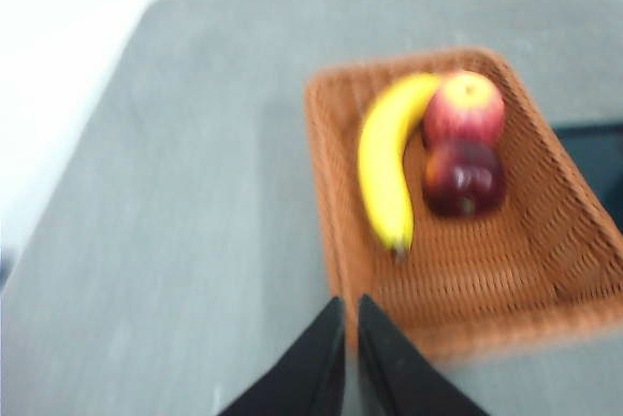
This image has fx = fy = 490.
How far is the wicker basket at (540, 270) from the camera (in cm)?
35.5
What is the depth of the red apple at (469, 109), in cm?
40.2
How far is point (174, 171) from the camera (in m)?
0.476
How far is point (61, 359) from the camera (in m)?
0.354
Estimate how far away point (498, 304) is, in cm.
35.2
